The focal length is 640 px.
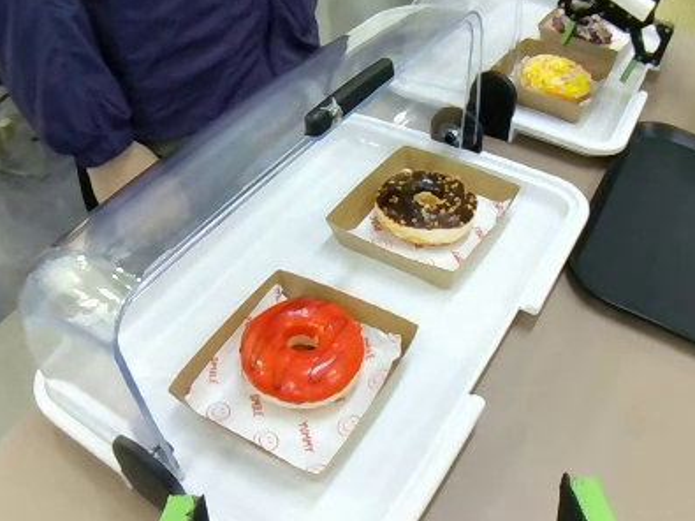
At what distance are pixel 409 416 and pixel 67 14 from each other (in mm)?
499

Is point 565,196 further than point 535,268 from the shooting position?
Yes

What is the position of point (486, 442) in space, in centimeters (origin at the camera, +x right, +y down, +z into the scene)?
(10.1, 13.0, 43.9)

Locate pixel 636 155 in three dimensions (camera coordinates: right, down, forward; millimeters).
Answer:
(338, -127, 693)

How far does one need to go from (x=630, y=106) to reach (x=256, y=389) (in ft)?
1.901

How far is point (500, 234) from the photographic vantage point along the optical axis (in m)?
0.587

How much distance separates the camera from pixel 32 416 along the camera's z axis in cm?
45.9

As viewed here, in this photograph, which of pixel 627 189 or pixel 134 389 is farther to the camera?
pixel 627 189

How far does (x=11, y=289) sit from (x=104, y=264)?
176.6 centimetres

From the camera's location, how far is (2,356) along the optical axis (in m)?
1.547

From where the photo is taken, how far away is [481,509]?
401 mm

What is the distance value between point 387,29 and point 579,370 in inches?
12.79

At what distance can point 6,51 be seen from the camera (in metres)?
0.564

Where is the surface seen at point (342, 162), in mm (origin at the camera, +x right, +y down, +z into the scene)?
(-5, -103, 670)

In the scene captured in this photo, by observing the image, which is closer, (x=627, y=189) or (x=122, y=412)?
(x=122, y=412)

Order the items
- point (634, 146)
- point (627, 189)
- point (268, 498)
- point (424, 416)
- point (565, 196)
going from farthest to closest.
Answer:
1. point (634, 146)
2. point (627, 189)
3. point (565, 196)
4. point (424, 416)
5. point (268, 498)

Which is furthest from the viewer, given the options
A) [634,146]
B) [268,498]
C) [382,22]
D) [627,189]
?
[634,146]

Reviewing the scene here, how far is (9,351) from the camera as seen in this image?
5.114 feet

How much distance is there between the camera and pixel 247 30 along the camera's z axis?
27.89 inches

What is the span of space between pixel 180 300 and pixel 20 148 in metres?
2.282

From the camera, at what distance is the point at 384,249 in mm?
539

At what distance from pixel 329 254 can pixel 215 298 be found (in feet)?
0.362

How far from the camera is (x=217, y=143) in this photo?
15.43 inches
